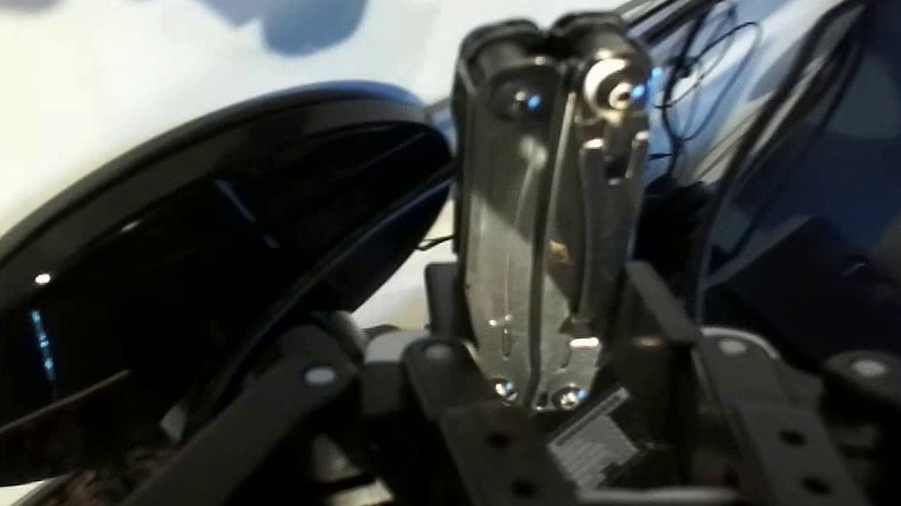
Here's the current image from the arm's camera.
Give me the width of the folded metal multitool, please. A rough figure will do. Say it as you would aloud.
thirty-four millimetres
